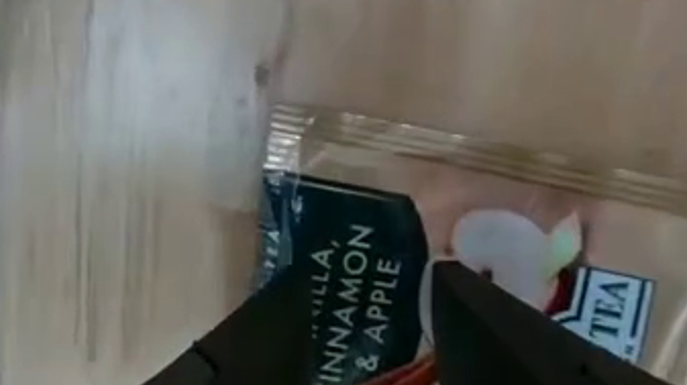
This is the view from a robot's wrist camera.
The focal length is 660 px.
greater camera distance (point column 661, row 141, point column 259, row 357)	point column 661, row 141
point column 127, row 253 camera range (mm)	115
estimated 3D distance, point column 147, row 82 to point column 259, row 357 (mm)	58
